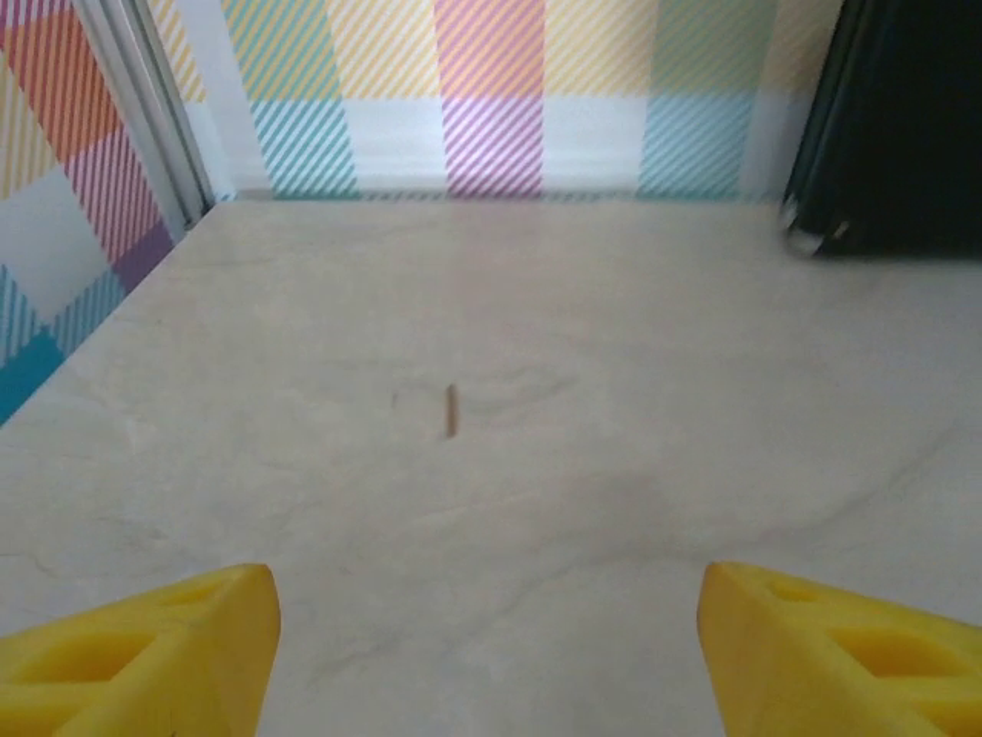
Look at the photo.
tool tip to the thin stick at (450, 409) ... 9.7 inches
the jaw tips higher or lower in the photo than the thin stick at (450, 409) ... lower
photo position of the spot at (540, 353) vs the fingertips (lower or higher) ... higher
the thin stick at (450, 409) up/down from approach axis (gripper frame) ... 3.7 inches down
